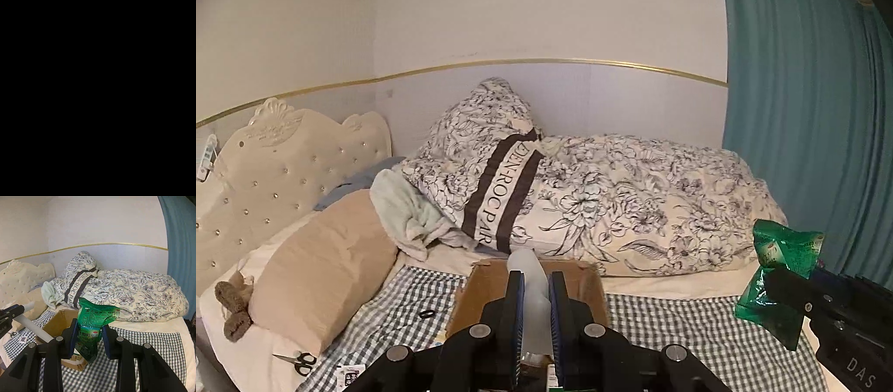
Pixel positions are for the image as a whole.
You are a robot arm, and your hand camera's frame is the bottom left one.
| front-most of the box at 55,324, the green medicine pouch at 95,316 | the green medicine pouch |
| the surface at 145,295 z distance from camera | 65 cm |
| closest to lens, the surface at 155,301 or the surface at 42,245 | the surface at 155,301 |
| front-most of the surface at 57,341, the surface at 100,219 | the surface at 57,341 |
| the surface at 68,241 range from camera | 137 cm |
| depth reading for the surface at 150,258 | 102 cm |
